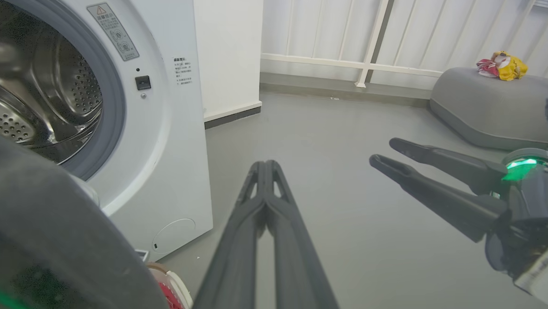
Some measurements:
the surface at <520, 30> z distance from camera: 131.2cm
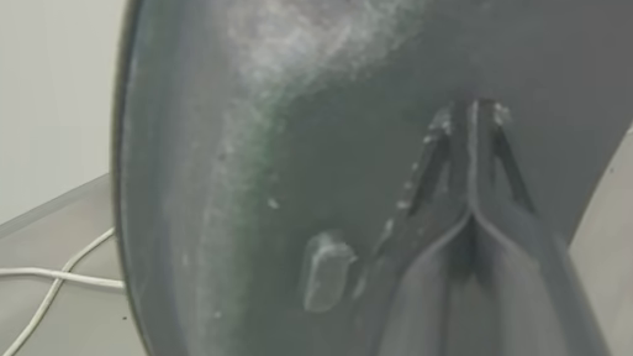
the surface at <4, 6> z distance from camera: 73.9cm
